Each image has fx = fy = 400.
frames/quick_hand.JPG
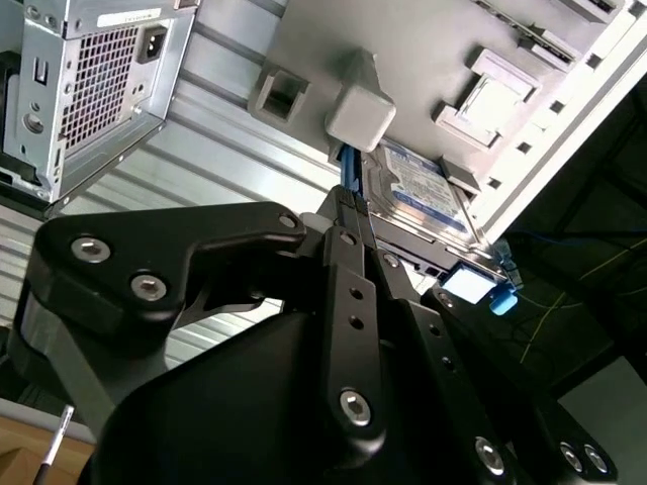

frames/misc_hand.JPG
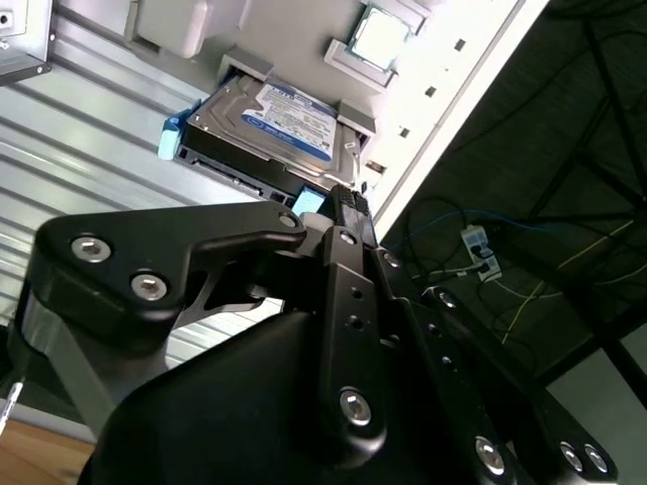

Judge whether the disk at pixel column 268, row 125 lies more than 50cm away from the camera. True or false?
false
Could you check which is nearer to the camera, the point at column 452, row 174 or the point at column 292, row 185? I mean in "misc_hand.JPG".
the point at column 292, row 185
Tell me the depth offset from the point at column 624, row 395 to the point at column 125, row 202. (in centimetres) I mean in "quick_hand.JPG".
-109.7cm
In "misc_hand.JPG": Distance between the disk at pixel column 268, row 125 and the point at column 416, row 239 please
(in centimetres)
119.8cm
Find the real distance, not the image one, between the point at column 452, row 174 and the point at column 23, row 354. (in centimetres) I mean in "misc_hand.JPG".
127.4cm
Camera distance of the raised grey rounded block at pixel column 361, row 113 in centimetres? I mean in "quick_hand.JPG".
20.2cm
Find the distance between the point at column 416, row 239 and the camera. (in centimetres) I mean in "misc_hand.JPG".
138.1cm
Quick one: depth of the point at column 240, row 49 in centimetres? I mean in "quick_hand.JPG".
32.3cm
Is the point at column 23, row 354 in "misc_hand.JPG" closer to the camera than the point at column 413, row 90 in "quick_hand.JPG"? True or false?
true
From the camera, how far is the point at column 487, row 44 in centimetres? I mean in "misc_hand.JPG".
31.2cm
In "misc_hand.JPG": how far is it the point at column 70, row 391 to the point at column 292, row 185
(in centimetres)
16.0cm
